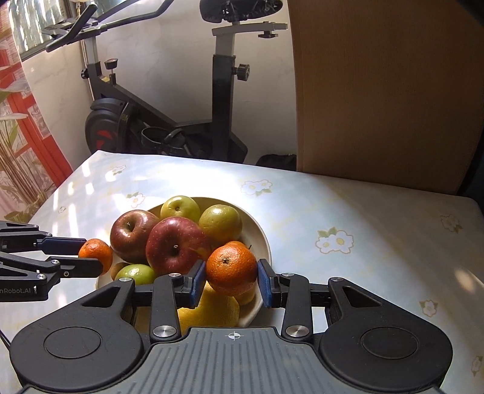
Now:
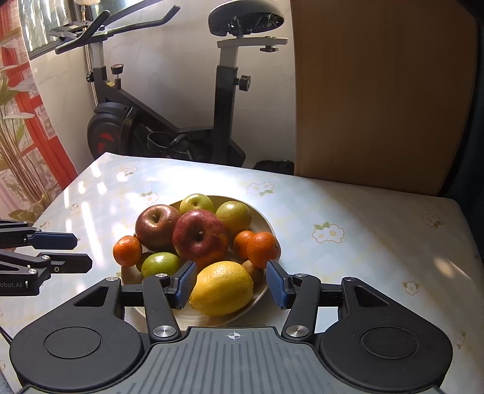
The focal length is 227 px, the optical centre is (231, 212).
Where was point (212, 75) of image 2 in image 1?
[208, 65]
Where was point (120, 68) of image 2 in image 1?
[114, 63]
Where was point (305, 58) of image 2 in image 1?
[303, 35]
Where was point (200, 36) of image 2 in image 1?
[198, 27]
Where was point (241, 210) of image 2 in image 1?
[229, 215]
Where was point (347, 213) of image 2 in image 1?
[356, 216]
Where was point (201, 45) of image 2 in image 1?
[199, 36]
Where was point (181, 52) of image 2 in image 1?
[179, 44]
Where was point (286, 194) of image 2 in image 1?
[286, 193]
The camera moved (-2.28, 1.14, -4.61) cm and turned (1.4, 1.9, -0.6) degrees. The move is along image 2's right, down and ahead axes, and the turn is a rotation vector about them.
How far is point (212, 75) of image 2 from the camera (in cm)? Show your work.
Same point in image 1: (208, 65)
Lens distortion: too large to triangulate
Depth by eye: about 89.1 cm
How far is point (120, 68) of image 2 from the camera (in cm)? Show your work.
Same point in image 1: (114, 63)
Lens distortion: too large to triangulate
Depth by eye: about 68.8 cm
